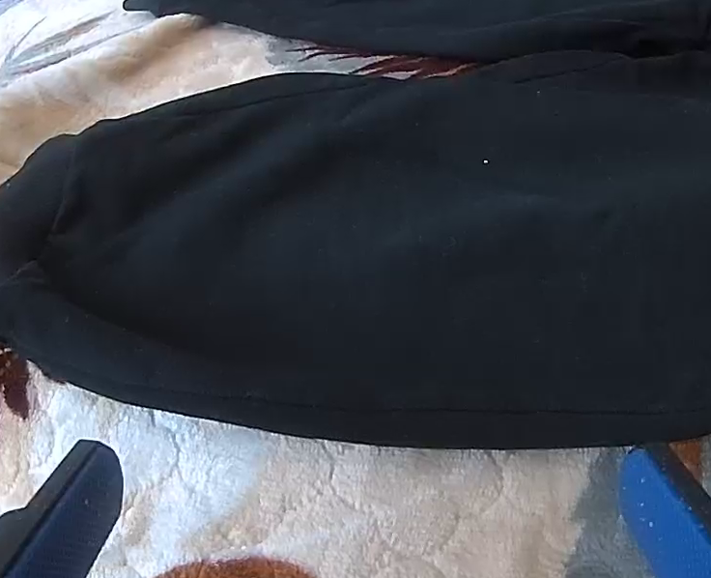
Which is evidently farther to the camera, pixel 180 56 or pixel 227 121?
pixel 180 56

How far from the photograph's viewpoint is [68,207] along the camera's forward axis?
0.645 ft

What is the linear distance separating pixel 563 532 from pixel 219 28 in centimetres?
29.0

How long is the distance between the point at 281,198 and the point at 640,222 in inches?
4.73

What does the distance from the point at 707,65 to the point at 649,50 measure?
0.096 ft

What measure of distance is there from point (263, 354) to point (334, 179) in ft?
0.228

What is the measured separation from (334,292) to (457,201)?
5.2 centimetres

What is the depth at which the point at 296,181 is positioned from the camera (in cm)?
20.2

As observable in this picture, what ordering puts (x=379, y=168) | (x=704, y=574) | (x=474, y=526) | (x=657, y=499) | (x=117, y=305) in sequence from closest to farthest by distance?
(x=704, y=574) → (x=657, y=499) → (x=474, y=526) → (x=117, y=305) → (x=379, y=168)

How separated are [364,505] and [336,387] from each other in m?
0.031

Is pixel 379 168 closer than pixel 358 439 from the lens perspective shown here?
No

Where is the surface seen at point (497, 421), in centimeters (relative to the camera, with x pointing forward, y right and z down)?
(14.2, 3.5, 3.3)

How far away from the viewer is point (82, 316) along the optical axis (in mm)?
159

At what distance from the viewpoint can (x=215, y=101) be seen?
0.223 metres

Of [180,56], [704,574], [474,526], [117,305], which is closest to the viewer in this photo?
[704,574]

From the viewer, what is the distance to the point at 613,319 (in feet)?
0.529

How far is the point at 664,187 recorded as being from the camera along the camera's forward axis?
18.3cm

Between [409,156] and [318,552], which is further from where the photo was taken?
[409,156]

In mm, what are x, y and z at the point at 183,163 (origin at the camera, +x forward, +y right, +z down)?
(209, -64, -46)

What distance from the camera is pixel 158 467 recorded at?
0.155 metres

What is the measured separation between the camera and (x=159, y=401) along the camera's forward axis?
0.153 m

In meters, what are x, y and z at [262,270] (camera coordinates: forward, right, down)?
(0.183, -0.029, -0.006)

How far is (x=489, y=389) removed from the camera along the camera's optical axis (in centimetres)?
15.3
